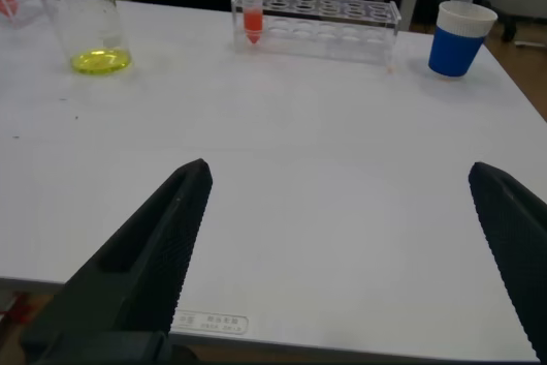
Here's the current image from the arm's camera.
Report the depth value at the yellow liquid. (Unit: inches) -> About 16.5 inches.
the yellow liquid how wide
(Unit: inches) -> About 1.2 inches.
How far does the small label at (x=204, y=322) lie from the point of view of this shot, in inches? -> About 8.6 inches.
